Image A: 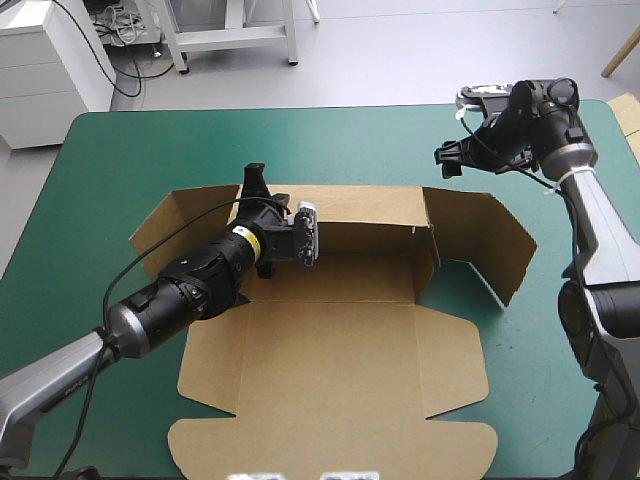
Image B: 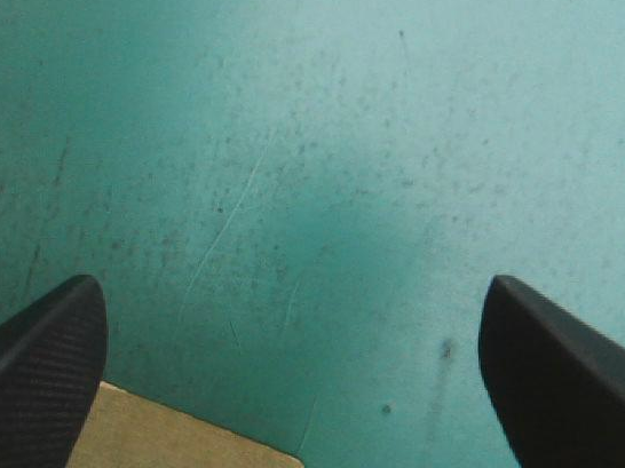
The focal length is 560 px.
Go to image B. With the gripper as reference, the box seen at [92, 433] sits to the left.
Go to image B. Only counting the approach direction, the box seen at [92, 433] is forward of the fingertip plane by 9.7 cm.
